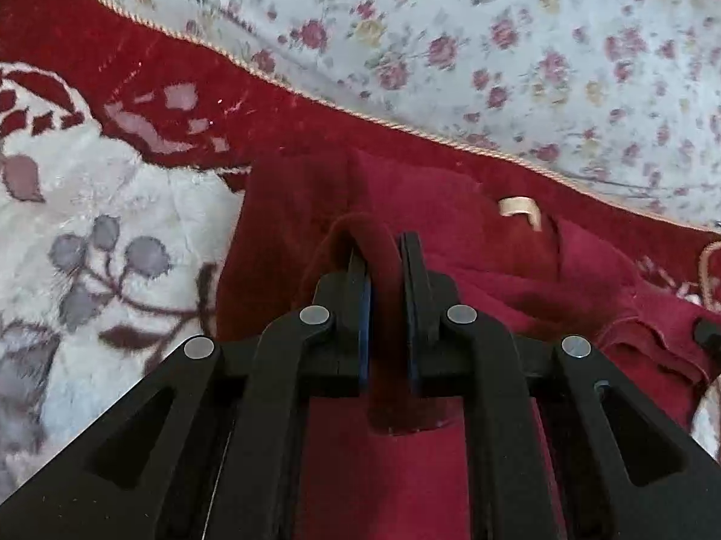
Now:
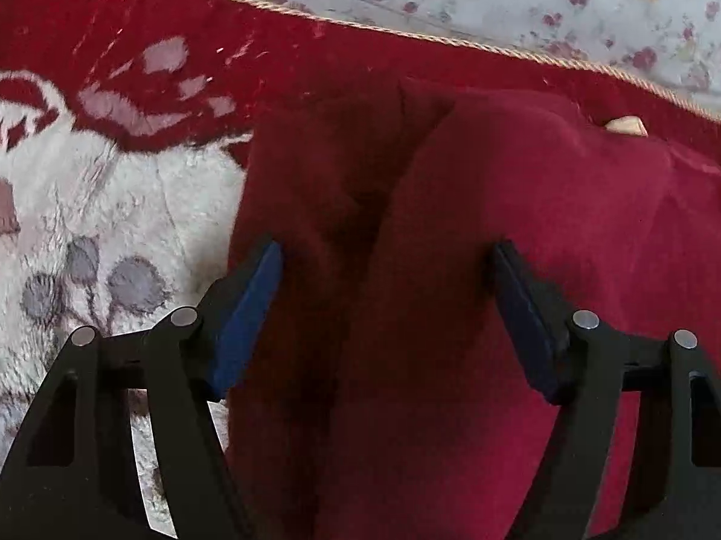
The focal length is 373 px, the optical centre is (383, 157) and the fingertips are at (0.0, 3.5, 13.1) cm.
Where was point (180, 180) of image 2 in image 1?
[186, 191]
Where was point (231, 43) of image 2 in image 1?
[229, 98]
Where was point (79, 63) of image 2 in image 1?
[104, 81]
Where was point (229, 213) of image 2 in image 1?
[223, 220]
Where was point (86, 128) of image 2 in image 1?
[117, 137]
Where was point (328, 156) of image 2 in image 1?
[299, 195]
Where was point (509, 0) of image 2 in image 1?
[439, 99]
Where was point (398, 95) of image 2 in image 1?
[346, 160]
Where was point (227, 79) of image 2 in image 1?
[225, 125]
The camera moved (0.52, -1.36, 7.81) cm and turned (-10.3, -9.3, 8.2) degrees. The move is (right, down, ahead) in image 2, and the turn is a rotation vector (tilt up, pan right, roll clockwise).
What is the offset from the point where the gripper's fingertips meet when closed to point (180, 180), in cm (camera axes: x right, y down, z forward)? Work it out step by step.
Same point in image 1: (186, 191)
Lens distortion: significant, but it mostly cancels in the depth
Without the rotation = (186, 191) rotated by (10.3, 9.3, -8.2) degrees = (260, 145)
Shift in x = 260 - 180 = 80 px
Pixels from centre = 260 - 383 = -123 px
Depth = (focal length * move right - pixels from centre * move ahead) / shift = (373 * 0.52 - (-123) * 7.81) / 80 = (193.96 - (-960.63)) / 80 = 1154.59 / 80 = 14.4 cm
Right of the camera ≈ -8.7 cm
Down from the camera ≈ 1.0 cm
Offset = (right, down, depth) - fingertips = (-8.7, 1.0, 14.4) - (0.0, 3.5, 13.1) = (-8.7, -2.5, 1.3) cm
If I closed now, would that point be between the fingertips? no
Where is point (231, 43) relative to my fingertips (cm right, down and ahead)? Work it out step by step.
Same point in image 1: (229, 98)
Lens distortion: significant, but it mostly cancels in the depth
Without the rotation = (229, 98) rotated by (10.3, 9.3, -8.2) degrees = (280, 50)
Shift in x = 280 - 231 = 49 px
Pixels from centre = 280 - 383 = -103 px
Depth = (focal length * move right - pixels from centre * move ahead) / shift = (373 * 0.52 - (-103) * 7.81) / 49 = (193.96 - (-804.43)) / 49 = 998.39 / 49 = 20.4 cm
Right of the camera ≈ -9.1 cm
Down from the camera ≈ -6.8 cm
Offset = (right, down, depth) - fingertips = (-9.1, -6.8, 20.4) - (0.0, 3.5, 13.1) = (-9.1, -10.3, 7.3) cm
If I closed now, would that point be between the fingertips? no
